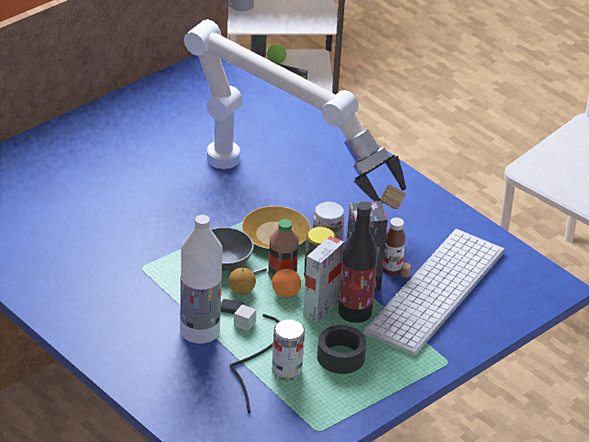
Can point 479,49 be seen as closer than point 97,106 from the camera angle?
No

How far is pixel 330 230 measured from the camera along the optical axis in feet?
14.46

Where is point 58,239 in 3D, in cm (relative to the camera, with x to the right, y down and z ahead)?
(-54.5, 4.4, 453.0)

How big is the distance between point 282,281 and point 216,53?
0.59 m

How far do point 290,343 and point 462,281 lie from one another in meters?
0.53

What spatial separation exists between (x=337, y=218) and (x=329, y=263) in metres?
0.20

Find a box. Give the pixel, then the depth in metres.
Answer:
(323, 278), 4.280 metres

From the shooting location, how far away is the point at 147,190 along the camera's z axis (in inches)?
184.71

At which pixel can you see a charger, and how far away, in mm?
(230, 306), 4354 mm

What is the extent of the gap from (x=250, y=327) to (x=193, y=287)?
0.673 ft

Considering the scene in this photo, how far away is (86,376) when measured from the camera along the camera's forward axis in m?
4.18

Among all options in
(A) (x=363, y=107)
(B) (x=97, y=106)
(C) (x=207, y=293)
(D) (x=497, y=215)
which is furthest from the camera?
(A) (x=363, y=107)

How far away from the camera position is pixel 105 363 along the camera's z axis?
4213 mm

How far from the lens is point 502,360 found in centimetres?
548.4

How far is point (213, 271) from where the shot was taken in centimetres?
415.8

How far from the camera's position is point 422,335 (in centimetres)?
430.2

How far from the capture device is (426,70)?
259.64 inches

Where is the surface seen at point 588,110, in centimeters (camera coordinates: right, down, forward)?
(84.2, -31.5, 561.2)

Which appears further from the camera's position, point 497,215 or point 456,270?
point 497,215
